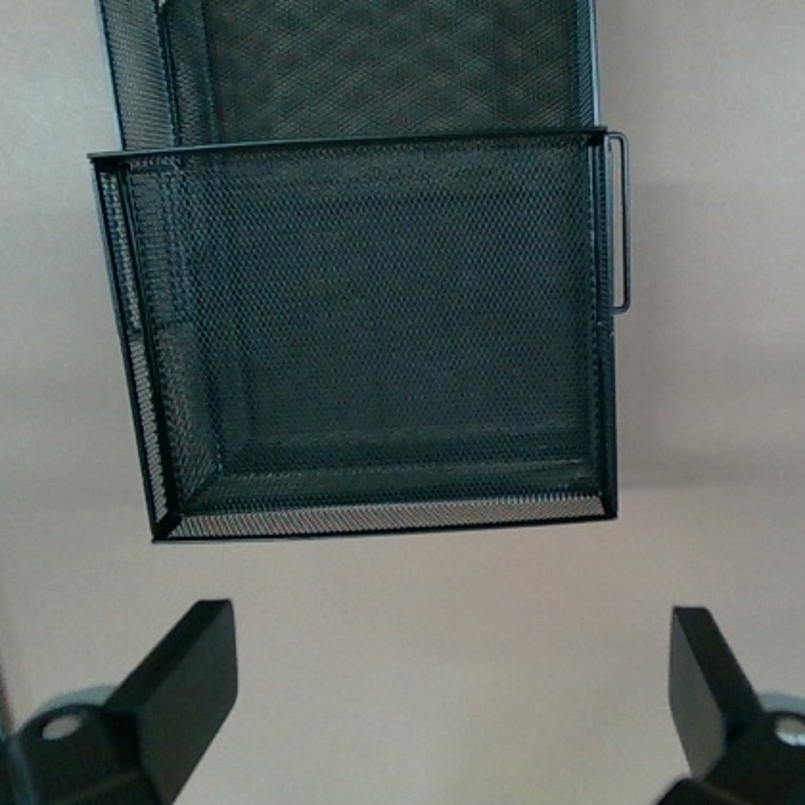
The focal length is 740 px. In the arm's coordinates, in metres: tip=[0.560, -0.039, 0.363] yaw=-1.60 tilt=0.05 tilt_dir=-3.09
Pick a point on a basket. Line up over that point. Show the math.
Basket: at (416, 154)
Going straight down, the gripper lands at: (486, 354)
Gap right in the picture ~ -0.031 m
Gap up in the picture ~ 0.123 m
Picture right, in the arm's axes = (cos(yaw), sin(yaw)) = (cos(-1.60), sin(-1.60)) = (-0.029, -1.000)
Picture up, in the arm's axes = (-sin(yaw), cos(yaw)) = (1.000, -0.029)
Move = gap right * picture right + gap up * picture up = -0.031 * (-0.029, -1.000) + 0.123 * (1.000, -0.029) = (0.124, 0.027) m
New position = tip + move = (0.560, -0.039) + (0.124, 0.027) = (0.684, -0.012) m
Distance to move = sqrt(0.124**2 + 0.027**2) = 0.127 m
Lined up before the move (within 0.02 m)? 0.127 >= 0.02, so no
